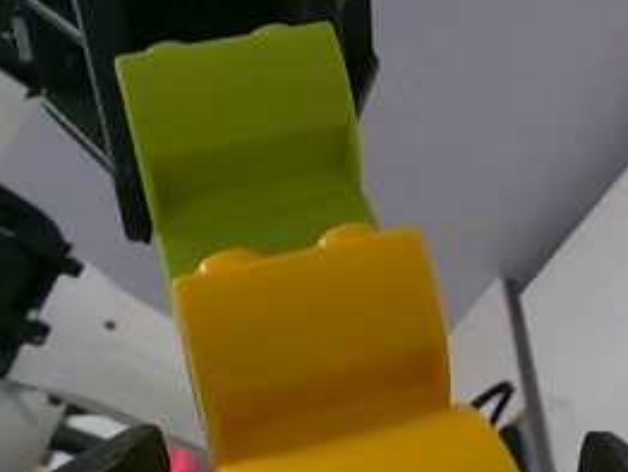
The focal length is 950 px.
How much distance separates the camera from the surface at 545,403? Tell me briefly.
Close to 68.2 centimeters.
checking depth order, the surface at 183,135 or the surface at 571,8 nearer the camera? Tell me briefly.
The surface at 183,135 is the nearer one.
distance from camera to the surface at 588,73? Tell me briefly.
75.9 centimeters or so.
Given the surface at 284,295 and the surface at 389,185, return the one farther from the camera. Tell me briefly.
Farther: the surface at 389,185
